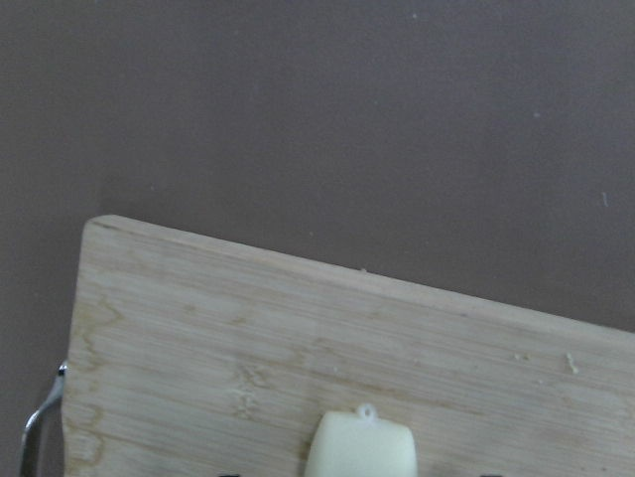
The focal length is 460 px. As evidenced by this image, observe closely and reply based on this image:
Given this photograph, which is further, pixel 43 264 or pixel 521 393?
pixel 43 264

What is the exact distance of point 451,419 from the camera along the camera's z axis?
169mm

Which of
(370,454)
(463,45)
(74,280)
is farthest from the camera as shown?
(74,280)

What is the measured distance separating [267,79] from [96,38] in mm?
68

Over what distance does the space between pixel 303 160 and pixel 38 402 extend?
15.8cm

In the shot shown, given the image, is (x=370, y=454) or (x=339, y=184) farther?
(x=339, y=184)

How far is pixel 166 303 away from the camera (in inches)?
6.72

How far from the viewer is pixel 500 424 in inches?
6.61

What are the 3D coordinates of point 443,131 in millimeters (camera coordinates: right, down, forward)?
(46, -39, 172)

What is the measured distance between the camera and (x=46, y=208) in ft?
0.62

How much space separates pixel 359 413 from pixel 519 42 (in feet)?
0.47

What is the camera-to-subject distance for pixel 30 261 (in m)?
0.19

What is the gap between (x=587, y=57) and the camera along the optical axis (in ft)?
0.54

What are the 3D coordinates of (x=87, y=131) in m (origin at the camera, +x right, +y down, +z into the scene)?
(-0.092, -0.042, 0.182)

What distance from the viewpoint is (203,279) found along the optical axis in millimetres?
168

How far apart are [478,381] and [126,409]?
0.13 m

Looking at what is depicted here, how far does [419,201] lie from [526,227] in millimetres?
42

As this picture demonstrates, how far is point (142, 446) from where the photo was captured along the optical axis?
0.589 ft

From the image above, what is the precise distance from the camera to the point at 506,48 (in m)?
0.17

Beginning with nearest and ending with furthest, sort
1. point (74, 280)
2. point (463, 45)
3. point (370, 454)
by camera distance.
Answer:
point (370, 454)
point (463, 45)
point (74, 280)

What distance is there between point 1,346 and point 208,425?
0.335 feet

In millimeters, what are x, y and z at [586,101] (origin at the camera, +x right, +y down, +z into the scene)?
(97, -49, 166)
